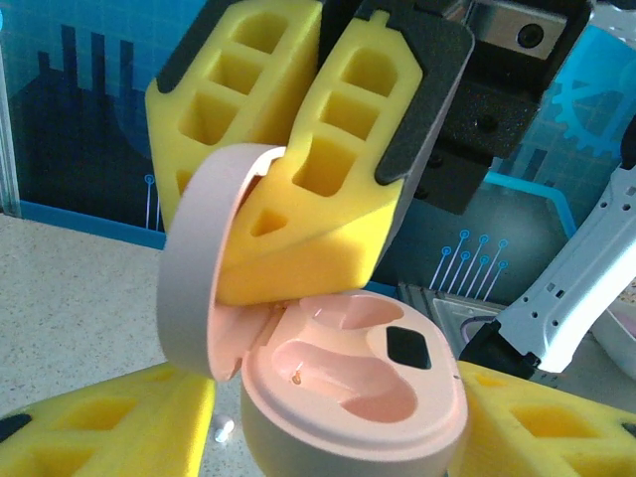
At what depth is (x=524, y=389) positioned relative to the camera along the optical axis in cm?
7.0

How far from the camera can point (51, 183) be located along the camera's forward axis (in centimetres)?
67.4

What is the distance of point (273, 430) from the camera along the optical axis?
58 mm

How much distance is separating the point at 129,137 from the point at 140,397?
65.9 centimetres

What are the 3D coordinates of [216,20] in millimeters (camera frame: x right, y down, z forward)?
(-22, -47, 83)

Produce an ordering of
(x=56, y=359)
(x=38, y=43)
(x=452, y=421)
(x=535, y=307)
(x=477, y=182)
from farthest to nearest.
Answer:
(x=38, y=43) > (x=56, y=359) > (x=535, y=307) > (x=477, y=182) > (x=452, y=421)

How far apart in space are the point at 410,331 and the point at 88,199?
29.42 inches

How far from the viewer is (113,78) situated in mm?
590

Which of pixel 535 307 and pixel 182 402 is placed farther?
pixel 535 307

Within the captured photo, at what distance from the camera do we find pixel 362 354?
0.232 feet

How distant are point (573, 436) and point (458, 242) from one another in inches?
25.83

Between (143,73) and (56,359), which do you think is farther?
(143,73)

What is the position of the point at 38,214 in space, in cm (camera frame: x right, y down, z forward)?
(-49.7, -4.2, 68.0)

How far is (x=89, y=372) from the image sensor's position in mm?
411

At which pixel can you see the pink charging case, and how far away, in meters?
(348, 397), 0.068 meters

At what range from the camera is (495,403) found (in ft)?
0.21

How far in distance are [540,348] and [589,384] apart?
1.158 ft

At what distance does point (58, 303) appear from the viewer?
0.49 metres
